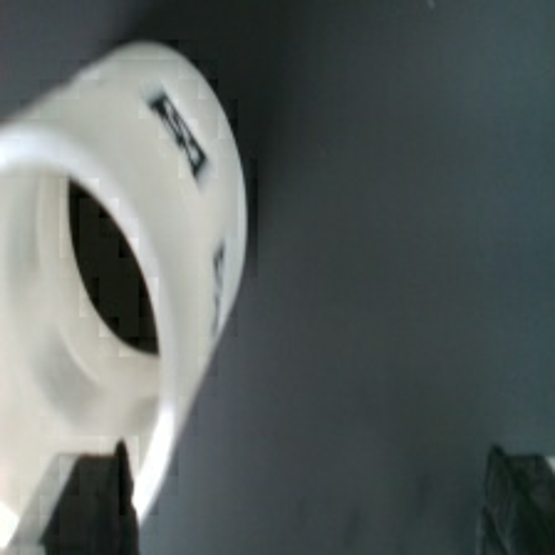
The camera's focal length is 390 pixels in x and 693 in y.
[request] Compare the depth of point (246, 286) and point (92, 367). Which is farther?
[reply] Point (246, 286)
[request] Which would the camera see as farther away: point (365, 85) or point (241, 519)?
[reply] Point (241, 519)
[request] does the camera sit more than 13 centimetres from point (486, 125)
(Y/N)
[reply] Y
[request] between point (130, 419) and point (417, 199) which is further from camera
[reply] Point (417, 199)
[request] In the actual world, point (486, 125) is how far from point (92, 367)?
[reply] About 19.5 centimetres
